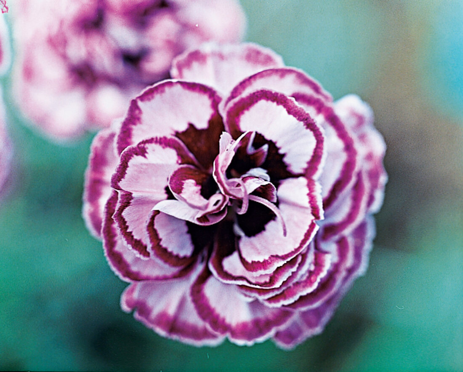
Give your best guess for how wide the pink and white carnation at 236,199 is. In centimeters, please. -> 4.6 cm.
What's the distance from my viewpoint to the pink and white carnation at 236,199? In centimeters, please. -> 9.9 cm.
